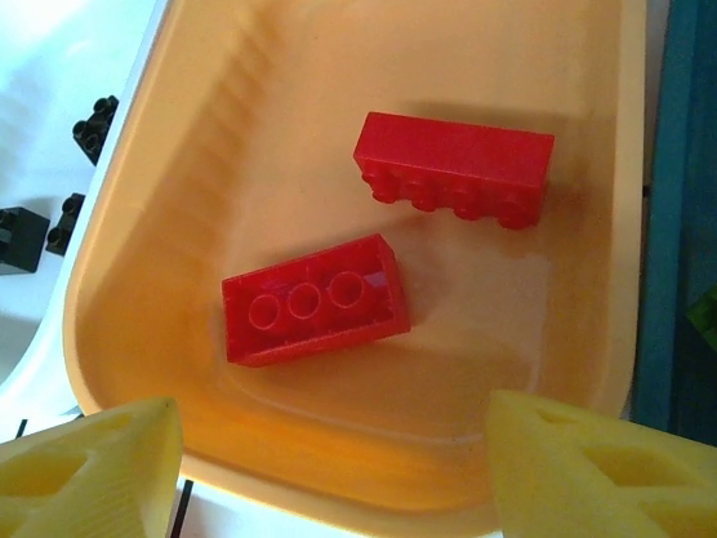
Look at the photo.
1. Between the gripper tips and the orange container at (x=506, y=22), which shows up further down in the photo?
The gripper tips.
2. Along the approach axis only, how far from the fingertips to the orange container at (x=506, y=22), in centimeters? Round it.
Approximately 16cm.
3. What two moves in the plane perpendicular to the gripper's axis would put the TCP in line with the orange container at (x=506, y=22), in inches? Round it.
3in to the right, then 2in up.
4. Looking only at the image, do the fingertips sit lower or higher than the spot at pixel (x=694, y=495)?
Higher.
